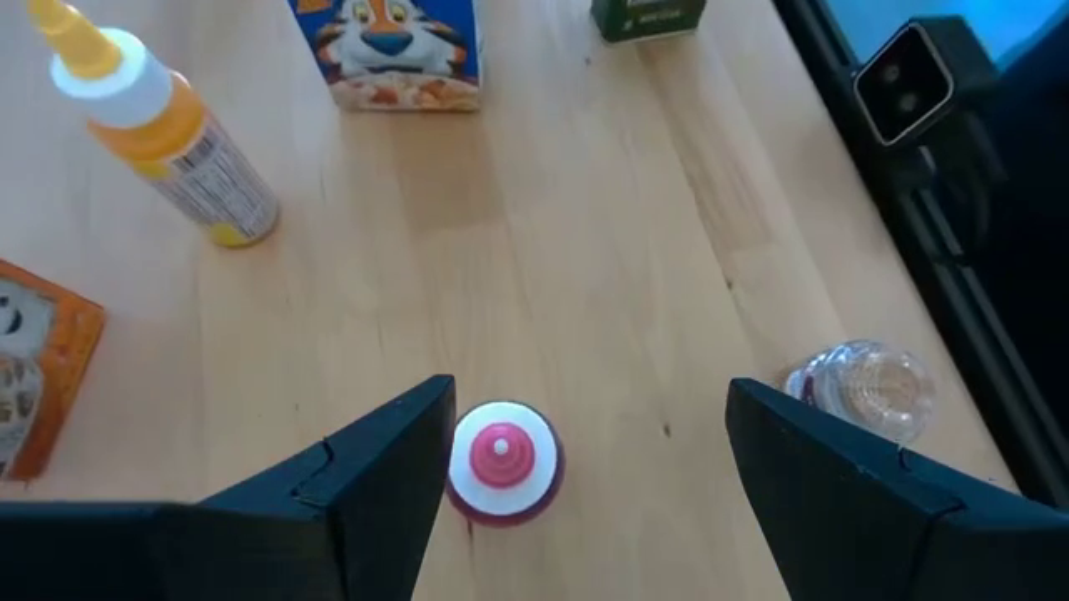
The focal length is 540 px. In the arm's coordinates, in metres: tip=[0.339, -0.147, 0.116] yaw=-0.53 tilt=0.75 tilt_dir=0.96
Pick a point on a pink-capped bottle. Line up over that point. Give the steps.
Pink-capped bottle: pixel (500, 464)
Going straight down, the gripper lands at: (543, 468)
Error right in the picture: about -0.017 m
Error up in the picture: about -0.010 m
Picture right, in the arm's axes = (cos(yaw), sin(yaw)) = (cos(-0.53), sin(-0.53)) = (0.863, -0.506)
Picture up, in the arm's axes = (-sin(yaw), cos(yaw)) = (0.506, 0.863)
Move = error right * picture right + error up * picture up = -0.017 * (0.863, -0.506) + (-0.010) * (0.506, 0.863) = (-0.020, 0.000) m
New position = tip + move = (0.339, -0.147) + (-0.020, 0.000) = (0.319, -0.147) m
Distance to move = sqrt((-0.020)^2 + 0.000^2) = 0.02000 m
Lined up before moving (within 0.02 m)? 0.02000 >= 0.02, so no
